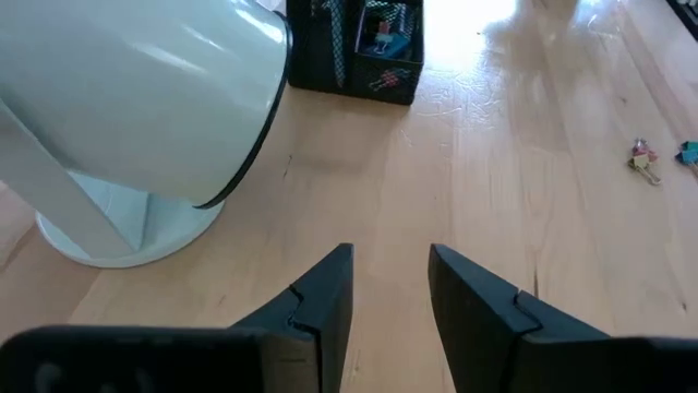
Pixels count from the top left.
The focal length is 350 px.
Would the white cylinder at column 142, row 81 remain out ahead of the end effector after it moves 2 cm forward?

Yep

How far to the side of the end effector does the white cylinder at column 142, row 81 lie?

Left by 8.2 cm

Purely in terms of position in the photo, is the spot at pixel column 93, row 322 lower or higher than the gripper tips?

Lower

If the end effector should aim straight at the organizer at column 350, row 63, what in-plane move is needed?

Left by 1.2 cm and up by 6.1 cm

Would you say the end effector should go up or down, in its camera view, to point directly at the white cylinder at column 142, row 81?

Up

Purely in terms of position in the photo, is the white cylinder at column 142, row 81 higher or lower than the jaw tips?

Higher

